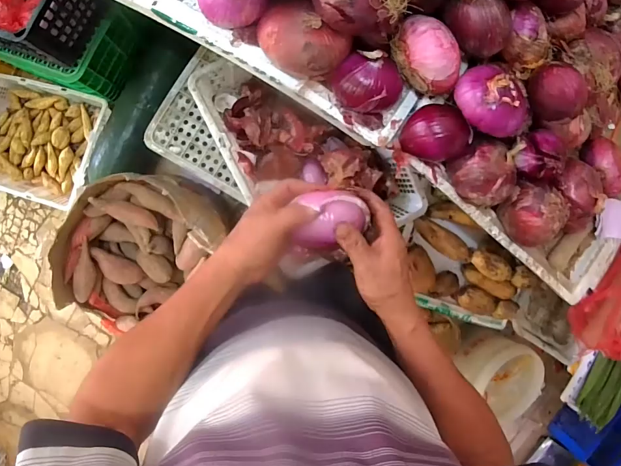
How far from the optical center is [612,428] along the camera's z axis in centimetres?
147.1

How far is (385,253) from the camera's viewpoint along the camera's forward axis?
44.8 centimetres

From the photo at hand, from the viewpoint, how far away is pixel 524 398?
1.340 meters

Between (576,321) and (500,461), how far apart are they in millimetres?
493

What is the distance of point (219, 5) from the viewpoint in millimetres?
380

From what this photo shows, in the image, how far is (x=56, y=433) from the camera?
262mm

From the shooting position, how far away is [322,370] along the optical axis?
0.313m

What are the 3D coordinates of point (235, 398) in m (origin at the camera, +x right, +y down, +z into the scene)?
(-0.059, 0.129, 0.289)

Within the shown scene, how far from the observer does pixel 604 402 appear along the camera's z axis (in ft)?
4.010

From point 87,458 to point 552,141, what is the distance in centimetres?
61.0

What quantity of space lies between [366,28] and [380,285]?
31.2 cm

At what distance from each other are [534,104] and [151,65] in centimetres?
97.2

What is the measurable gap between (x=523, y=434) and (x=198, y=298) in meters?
2.088

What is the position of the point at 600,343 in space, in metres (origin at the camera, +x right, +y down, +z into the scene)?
(0.616, 0.211, 0.657)

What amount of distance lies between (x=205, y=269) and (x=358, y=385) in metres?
0.215

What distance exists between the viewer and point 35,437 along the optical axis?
24.1 cm

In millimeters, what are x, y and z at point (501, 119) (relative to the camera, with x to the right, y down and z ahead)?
(213, -131, 399)

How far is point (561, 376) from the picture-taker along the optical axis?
5.520 feet
